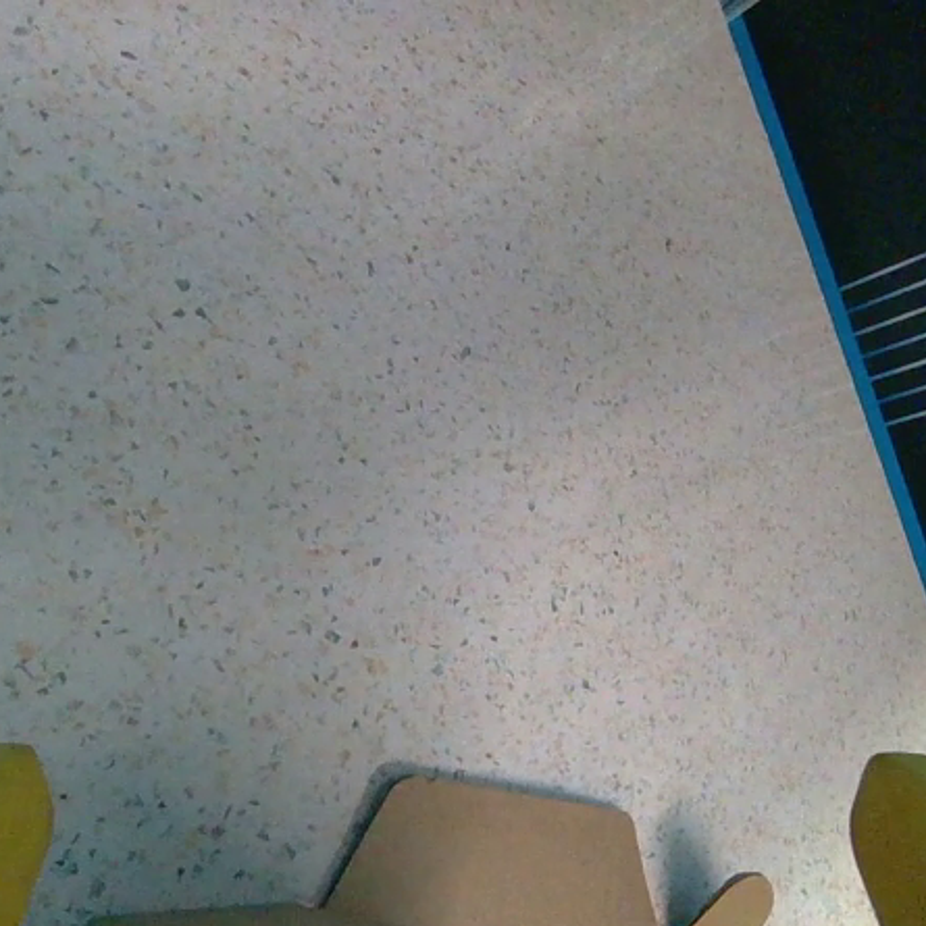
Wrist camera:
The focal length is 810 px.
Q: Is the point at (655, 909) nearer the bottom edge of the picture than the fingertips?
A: Yes.
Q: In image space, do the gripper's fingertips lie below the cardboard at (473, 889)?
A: No.
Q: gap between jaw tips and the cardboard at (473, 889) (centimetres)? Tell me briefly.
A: Estimated at 16.7 cm.
